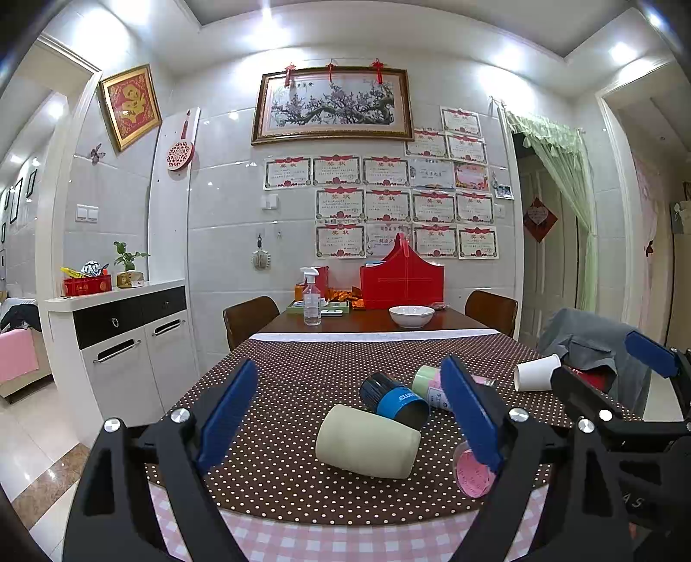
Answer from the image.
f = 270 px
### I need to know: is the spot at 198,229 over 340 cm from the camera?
No

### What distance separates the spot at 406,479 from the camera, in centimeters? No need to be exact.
25

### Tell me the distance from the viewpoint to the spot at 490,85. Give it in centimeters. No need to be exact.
133

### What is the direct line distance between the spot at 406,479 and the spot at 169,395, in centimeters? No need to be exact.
149

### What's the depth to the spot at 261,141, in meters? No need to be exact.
1.39

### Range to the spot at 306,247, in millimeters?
1477

